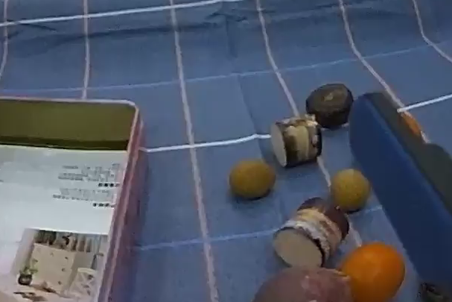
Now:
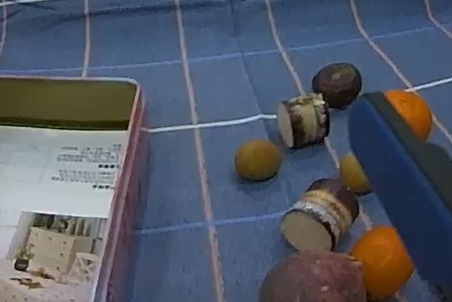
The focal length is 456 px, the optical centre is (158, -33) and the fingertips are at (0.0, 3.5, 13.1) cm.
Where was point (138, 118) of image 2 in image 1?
[136, 138]
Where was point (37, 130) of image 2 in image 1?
[38, 150]
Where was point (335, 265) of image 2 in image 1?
[324, 280]
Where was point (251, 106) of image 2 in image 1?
[246, 126]
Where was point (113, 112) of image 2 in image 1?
[112, 132]
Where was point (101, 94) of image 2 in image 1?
[100, 115]
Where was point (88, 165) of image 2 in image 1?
[88, 184]
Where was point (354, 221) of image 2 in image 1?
[344, 238]
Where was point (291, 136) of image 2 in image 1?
[285, 156]
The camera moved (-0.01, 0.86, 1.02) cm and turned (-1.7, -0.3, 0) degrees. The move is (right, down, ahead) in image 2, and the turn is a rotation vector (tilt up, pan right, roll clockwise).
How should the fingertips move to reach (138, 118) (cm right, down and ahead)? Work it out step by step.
Match in image 1: (136, 138)
Lens distortion: small
Corrected for the turn = (136, 138) rotated by (1.7, 0.3, 0) degrees = (139, 123)
Disparity in y = 123 - 118 = 5 px, too small to triangulate
Depth by eye ~ 26.7 cm
Right of the camera ~ -1.2 cm
Down from the camera ~ 9.2 cm
From the fingertips = (right, down, depth) - fingertips = (-1.2, 9.2, 26.7) - (0.0, 3.5, 13.1) = (-1.2, 5.7, 13.6) cm
If I closed now, would that point be between the fingertips? no
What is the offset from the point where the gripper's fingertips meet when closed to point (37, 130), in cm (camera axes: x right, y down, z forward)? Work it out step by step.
Match in image 1: (38, 150)
Lens distortion: too large to triangulate
Depth by eye ~ 31.5 cm
Right of the camera ~ -9.0 cm
Down from the camera ~ 12.2 cm
From the fingertips = (right, down, depth) - fingertips = (-9.0, 12.2, 31.5) - (0.0, 3.5, 13.1) = (-9.0, 8.7, 18.4) cm
If I closed now, would that point be between the fingertips? no
